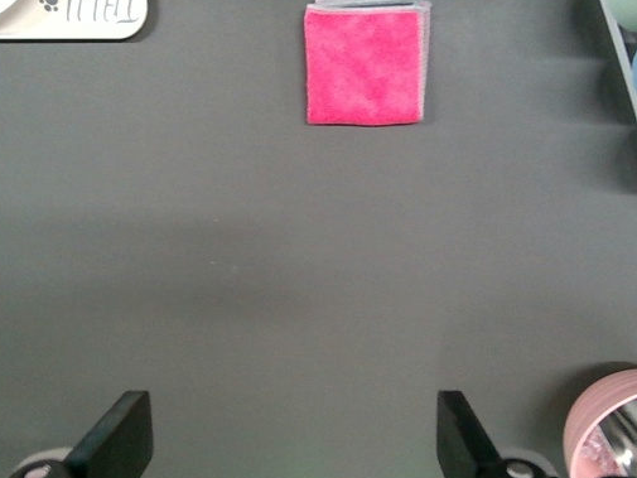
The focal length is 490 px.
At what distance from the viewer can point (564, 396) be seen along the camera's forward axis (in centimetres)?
60.4

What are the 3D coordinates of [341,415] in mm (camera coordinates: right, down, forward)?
(29, 229, 632)

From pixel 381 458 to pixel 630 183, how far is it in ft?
1.48

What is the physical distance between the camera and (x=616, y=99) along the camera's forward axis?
0.50 m

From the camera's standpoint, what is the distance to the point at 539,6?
484mm

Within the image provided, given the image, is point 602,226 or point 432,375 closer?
point 602,226

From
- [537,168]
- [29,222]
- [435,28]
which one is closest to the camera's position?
[435,28]

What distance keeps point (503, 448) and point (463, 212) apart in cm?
32.2

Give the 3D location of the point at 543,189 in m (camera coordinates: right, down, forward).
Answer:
(0.247, -0.054, 0.535)

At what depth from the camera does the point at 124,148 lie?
552 mm

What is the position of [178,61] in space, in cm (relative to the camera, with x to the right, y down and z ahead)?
(-15.1, -19.1, 52.2)

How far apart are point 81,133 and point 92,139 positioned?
0.57 inches

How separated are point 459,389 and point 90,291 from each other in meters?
0.48

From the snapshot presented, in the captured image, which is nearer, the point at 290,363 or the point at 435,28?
the point at 435,28

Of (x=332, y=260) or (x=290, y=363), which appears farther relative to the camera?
(x=290, y=363)

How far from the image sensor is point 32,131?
55.4cm

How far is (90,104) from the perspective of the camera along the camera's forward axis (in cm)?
54.1

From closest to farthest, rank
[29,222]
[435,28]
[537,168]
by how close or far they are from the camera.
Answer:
[435,28], [537,168], [29,222]

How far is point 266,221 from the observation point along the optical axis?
566 mm

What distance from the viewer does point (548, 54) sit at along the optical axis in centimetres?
49.6

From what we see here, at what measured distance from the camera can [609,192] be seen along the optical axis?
531mm

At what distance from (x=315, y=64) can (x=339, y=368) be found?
362 millimetres

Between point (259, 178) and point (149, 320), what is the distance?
0.23 meters
